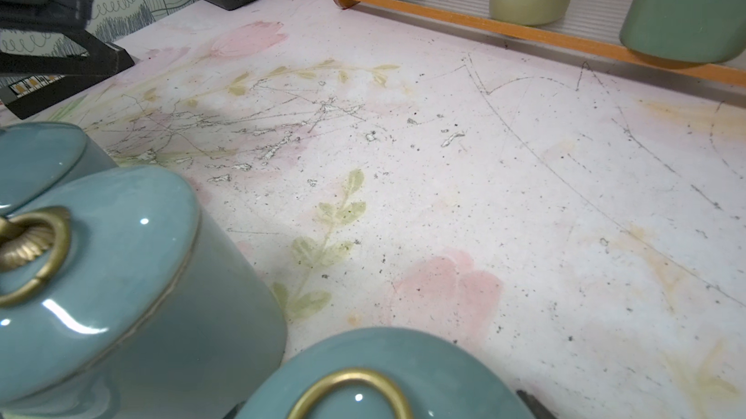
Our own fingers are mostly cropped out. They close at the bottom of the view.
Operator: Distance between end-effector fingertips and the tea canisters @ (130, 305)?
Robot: About 3.1 inches straight-line.
